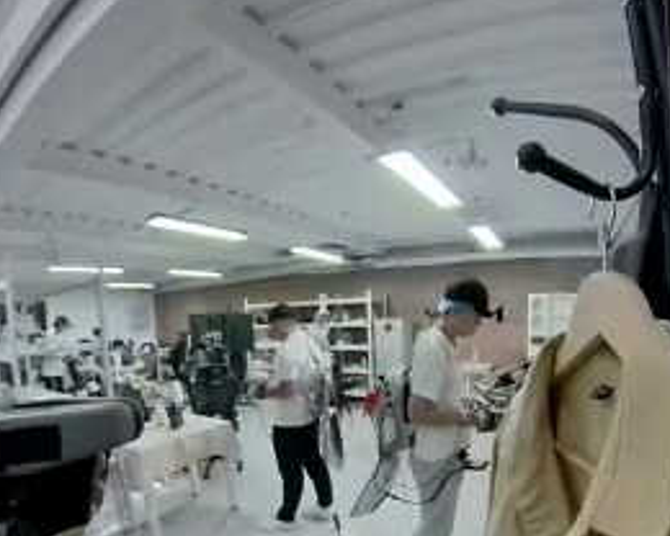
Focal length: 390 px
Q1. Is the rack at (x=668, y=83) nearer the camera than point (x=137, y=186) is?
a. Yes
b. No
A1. a

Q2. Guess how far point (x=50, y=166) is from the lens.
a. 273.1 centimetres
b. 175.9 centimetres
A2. a

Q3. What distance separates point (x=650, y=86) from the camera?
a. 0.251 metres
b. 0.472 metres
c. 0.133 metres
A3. a

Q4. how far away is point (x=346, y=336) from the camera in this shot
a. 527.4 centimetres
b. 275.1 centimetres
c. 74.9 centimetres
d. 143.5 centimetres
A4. a

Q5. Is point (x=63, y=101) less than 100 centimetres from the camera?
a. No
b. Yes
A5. a

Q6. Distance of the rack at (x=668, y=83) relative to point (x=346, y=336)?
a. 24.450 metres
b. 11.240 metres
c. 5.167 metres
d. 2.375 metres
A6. c

